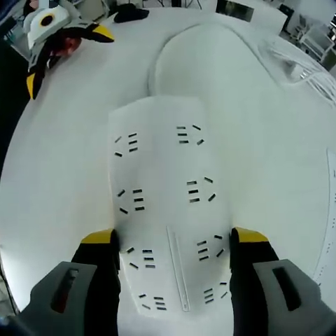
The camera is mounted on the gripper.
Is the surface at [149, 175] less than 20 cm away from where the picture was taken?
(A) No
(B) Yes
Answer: (B)
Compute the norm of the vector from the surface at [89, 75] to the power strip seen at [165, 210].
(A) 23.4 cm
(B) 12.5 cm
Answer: (A)
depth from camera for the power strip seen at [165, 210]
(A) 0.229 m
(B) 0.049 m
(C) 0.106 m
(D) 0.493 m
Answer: (C)
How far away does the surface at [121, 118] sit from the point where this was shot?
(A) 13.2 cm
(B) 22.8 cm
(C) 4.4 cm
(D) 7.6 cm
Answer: (A)
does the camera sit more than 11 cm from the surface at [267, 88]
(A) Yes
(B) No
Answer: (A)
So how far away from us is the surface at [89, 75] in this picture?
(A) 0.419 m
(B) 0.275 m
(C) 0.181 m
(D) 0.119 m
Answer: (C)
